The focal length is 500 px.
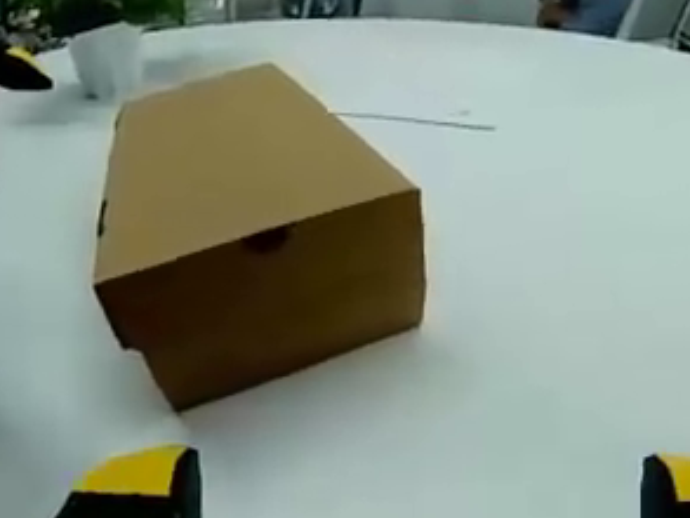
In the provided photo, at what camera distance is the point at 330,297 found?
0.249 metres

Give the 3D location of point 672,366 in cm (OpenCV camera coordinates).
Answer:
(18.5, 6.4, 23.6)

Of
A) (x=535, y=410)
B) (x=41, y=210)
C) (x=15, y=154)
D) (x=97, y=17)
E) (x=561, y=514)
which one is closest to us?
(x=561, y=514)

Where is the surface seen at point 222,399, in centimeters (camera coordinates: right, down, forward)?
(-6.9, 7.7, 26.3)

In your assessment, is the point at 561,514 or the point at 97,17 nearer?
the point at 561,514

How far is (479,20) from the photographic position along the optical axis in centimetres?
108.1

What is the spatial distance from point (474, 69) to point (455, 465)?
603 mm

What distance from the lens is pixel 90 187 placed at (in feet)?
1.631

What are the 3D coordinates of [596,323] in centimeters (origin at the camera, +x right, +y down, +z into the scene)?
(15.1, 4.1, 27.3)

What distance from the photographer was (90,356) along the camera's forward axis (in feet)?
0.975

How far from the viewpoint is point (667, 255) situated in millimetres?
311

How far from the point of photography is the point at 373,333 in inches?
10.90

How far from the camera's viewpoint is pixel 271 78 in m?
0.404

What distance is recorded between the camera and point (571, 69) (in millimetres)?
657

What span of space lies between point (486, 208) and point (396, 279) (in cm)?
15.8

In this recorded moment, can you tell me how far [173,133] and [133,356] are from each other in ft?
0.505

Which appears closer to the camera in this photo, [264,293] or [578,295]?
[264,293]

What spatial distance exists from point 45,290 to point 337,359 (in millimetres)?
258

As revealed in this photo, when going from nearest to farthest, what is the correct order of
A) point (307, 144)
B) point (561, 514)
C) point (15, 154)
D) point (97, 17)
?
point (561, 514)
point (307, 144)
point (15, 154)
point (97, 17)

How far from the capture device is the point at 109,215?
24.4 cm

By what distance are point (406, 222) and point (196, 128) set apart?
178 mm

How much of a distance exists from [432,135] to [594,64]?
39.6 centimetres

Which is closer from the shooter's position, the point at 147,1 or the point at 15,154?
the point at 15,154
